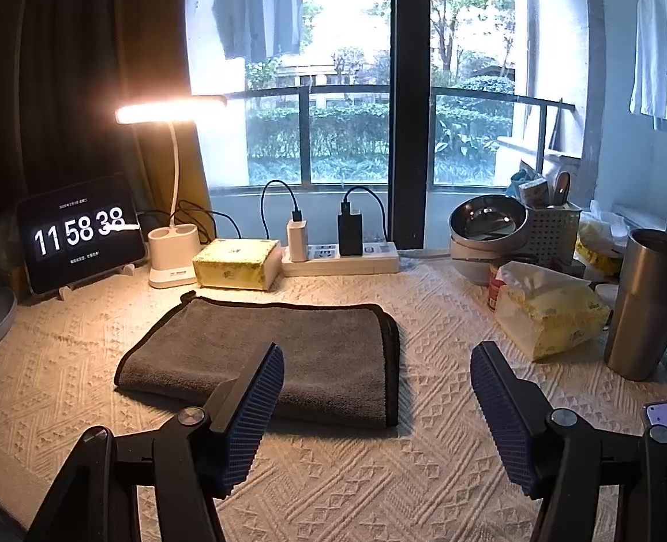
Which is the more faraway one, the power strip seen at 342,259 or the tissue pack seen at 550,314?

power strip

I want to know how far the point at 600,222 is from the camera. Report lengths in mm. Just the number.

449

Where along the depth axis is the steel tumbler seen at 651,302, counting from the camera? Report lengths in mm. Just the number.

235

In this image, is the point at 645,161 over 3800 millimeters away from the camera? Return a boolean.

false

